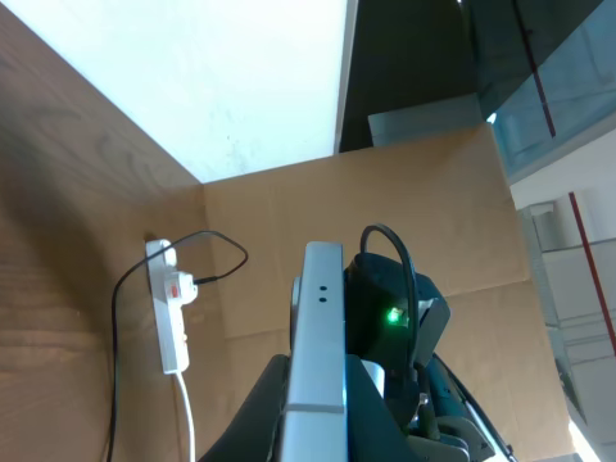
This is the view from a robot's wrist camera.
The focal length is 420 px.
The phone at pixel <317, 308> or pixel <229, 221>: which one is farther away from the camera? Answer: That's pixel <229, 221>.
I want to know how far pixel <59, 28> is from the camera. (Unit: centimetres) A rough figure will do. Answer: Looks like 46cm.
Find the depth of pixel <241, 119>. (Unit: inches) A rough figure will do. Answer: Roughly 31in.
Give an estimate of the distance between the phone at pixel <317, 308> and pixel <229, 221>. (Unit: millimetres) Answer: The distance is about 1013mm.
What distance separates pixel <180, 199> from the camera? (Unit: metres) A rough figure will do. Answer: 0.89m, roughly.
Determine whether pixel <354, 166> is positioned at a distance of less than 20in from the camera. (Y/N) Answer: N
